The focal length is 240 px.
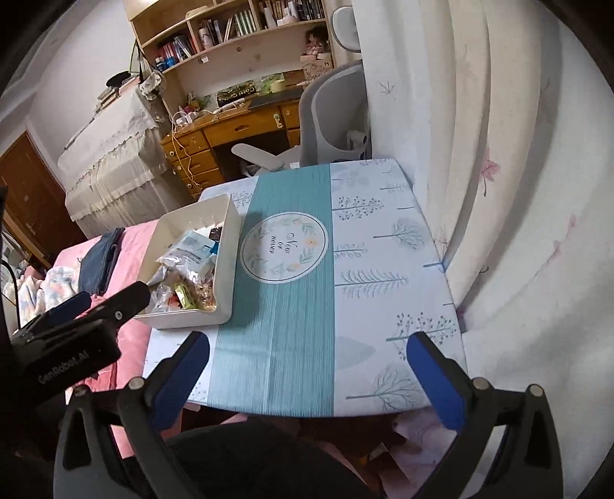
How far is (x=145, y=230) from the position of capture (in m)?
0.92

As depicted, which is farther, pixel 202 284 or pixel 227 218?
pixel 227 218

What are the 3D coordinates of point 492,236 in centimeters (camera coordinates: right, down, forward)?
(23.5, -3.6, 23.0)

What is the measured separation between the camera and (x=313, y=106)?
1.718 feet

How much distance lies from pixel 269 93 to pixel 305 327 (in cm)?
144.3

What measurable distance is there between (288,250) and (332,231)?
10.7 centimetres

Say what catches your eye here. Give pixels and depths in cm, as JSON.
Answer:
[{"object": "small table", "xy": [376, 238], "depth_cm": 49.0}, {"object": "cream plastic bin", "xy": [230, 234], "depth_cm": 50.4}]

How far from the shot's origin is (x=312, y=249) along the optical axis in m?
0.50

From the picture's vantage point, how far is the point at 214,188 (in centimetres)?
73.6

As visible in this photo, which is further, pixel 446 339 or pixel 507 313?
pixel 446 339

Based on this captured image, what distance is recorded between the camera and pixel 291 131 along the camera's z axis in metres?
1.18

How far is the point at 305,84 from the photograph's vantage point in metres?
1.17

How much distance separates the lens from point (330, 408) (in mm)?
321

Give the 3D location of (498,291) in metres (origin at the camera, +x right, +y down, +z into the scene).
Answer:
(0.293, 0.042, 0.273)

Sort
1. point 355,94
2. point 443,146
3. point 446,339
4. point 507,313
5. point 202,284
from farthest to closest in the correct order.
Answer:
point 355,94, point 202,284, point 446,339, point 443,146, point 507,313

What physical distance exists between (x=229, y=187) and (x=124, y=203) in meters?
1.42

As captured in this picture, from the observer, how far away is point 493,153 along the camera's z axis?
0.562ft

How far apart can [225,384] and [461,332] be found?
1.479ft
